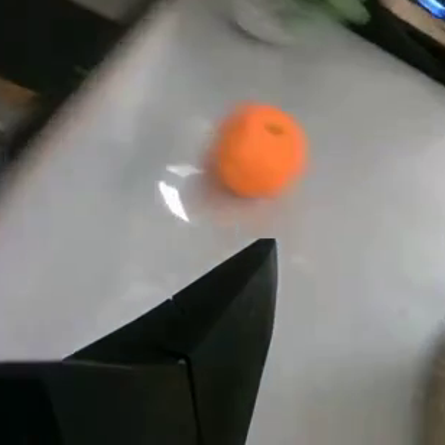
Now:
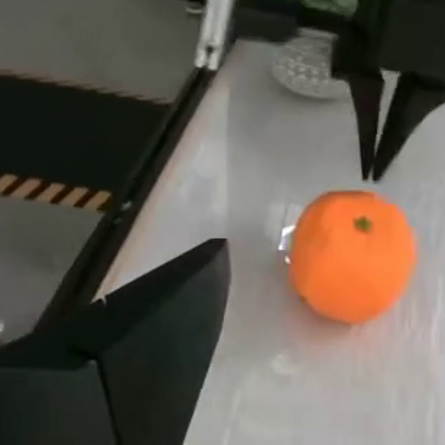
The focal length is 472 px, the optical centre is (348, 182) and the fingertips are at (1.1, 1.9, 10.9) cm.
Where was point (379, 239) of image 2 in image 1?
[283, 140]
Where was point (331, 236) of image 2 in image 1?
[250, 131]
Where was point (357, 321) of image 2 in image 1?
[253, 197]
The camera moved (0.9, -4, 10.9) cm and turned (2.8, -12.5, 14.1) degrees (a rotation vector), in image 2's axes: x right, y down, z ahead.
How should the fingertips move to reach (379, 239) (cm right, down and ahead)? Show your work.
In image 1: (283, 140)
Lens distortion: small
Corrected for the turn = (283, 140) rotated by (-2.8, 12.5, -14.1) degrees = (380, 168)
Parallax in y = 168 - 239 = -71 px
Pixels from centre = 168 - 182 = -14 px
Depth = (focal length · move down - pixels from centre · move ahead) / parallax = (472 · (-4) - (-14) · 10.9) / (-71) = (-1888 - (-152.6)) / (-71) = -1735.4 / (-71) = 24.4 cm
Right of the camera = (x - centre x) · depth / focal length = (379 - 348) · 24.4 / 472 = 1.6 cm
Down from the camera = (y - centre y) · depth / focal length = (239 - 182) · 24.4 / 472 = 2.9 cm
Offset = (right, down, depth) - fingertips = (1.6, 2.9, 24.4) - (1.1, 1.9, 10.9) = (0.5, 1.0, 13.5) cm
Between the fingers? no
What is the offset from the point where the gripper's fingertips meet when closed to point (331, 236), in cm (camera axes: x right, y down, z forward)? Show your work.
In image 1: (250, 131)
Lens distortion: small
Corrected for the turn = (250, 131) rotated by (-2.8, 12.5, -14.1) degrees = (347, 167)
Parallax in y = 167 - 236 = -69 px
Pixels from centre = 167 - 182 = -15 px
Depth = (focal length · move down - pixels from centre · move ahead) / parallax = (472 · (-4) - (-15) · 10.9) / (-69) = (-1888 - (-163.5)) / (-69) = -1724.5 / (-69) = 25.0 cm
Right of the camera = (x - centre x) · depth / focal length = (331 - 348) · 25.0 / 472 = -0.9 cm
Down from the camera = (y - centre y) · depth / focal length = (236 - 182) · 25.0 / 472 = 2.9 cm
Offset = (right, down, depth) - fingertips = (-0.9, 2.9, 25.0) - (1.1, 1.9, 10.9) = (-2.0, 1.0, 14.1) cm
Between the fingers? no
